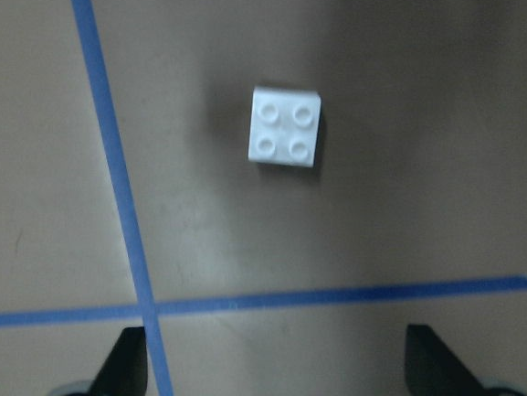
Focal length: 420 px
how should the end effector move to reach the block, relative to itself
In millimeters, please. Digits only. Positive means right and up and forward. [6, 83, 54]
